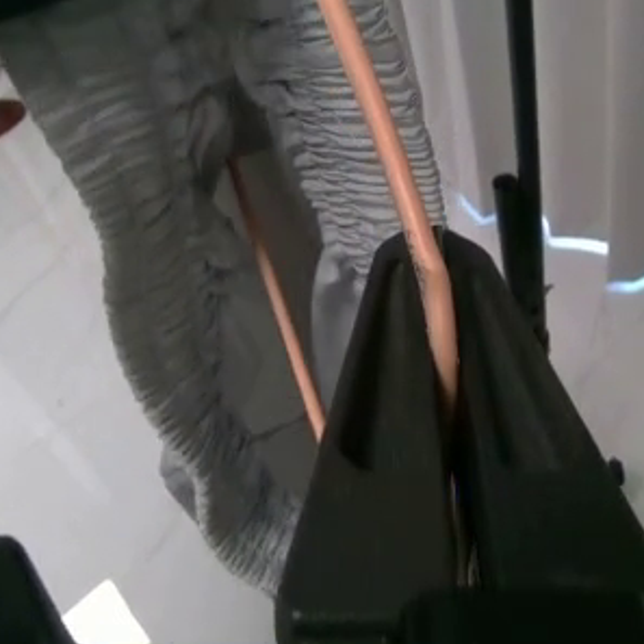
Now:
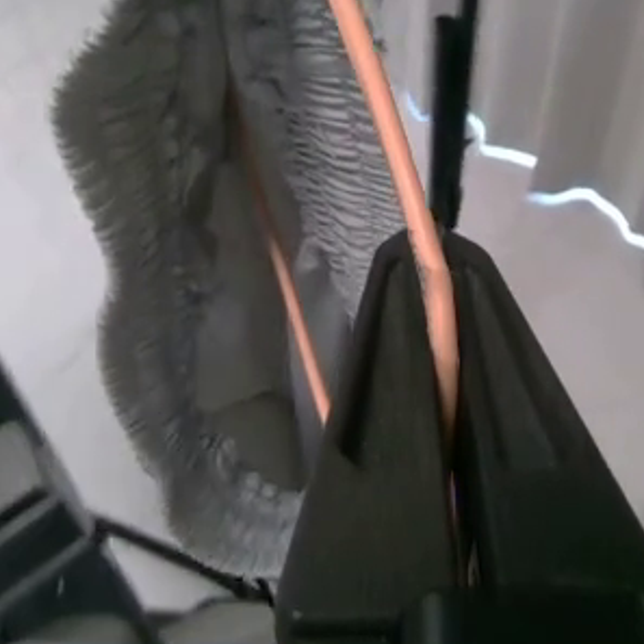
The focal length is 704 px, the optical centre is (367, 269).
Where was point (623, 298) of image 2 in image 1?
out of view
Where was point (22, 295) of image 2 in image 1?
[114, 465]
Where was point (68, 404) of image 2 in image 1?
[171, 579]
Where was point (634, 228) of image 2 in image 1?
out of view
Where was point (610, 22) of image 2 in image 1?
out of view
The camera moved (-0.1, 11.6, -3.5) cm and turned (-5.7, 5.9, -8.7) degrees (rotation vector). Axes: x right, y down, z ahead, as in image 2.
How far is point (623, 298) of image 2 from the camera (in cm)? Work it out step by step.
In image 1: out of view, so can't triangulate
Depth by eye ≈ 142.2 cm
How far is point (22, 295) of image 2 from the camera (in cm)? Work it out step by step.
In image 1: (114, 465)
Lens distortion: small
Without the rotation = (114, 465) rotated by (5.7, -5.9, 8.7) degrees = (12, 352)
Parallax in y = 352 − 295 = 57 px
Pixels from centre = 352 − 269 = 83 px
Depth = (focal length × move down − pixels from centre × move ahead) / parallax = (704 × 11.6 − 83 × (-3.5)) / 57 = (8166.4 − (-290.5)) / 57 = 8456.9 / 57 = 148.4 cm
